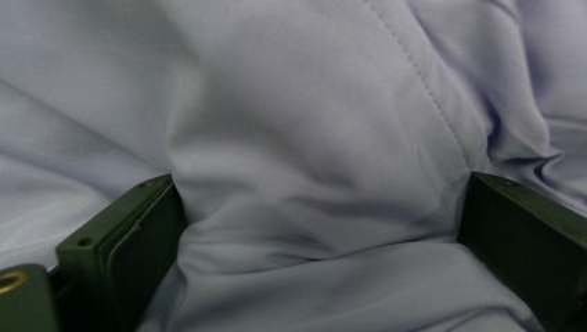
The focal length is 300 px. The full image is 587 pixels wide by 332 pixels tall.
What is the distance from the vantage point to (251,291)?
3.26 inches

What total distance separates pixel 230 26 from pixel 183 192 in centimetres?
4.7

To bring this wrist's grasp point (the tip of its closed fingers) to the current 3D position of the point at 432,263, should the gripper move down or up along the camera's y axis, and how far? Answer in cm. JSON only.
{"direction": "down", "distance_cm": 2.0}

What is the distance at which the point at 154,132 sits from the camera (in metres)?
0.10

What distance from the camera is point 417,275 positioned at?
84 mm

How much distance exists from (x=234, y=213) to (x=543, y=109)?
10.2 centimetres

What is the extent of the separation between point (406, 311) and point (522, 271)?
0.098 feet

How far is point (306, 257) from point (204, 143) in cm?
4.3

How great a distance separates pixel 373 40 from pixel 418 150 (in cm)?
3.3

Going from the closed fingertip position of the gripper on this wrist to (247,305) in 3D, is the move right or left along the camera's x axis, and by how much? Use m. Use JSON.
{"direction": "left", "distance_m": 0.022}

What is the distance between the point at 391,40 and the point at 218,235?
72 mm

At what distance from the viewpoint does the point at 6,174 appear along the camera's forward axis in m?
0.10

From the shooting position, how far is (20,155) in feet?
0.32

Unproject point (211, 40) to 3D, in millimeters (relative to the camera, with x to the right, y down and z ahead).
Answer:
(-21, -32, 76)

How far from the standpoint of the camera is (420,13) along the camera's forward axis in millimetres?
87

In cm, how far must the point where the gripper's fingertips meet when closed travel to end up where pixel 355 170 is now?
3.5

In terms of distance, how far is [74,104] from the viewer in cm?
9.8

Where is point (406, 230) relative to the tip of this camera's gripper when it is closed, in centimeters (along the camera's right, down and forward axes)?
(2.4, 1.2, -2.5)

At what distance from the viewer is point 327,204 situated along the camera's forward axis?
0.08 m

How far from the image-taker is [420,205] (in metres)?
0.09

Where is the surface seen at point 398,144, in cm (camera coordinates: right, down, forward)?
(2.9, -0.6, 8.2)

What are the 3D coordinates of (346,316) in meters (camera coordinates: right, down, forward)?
(0.014, 0.040, 0.080)
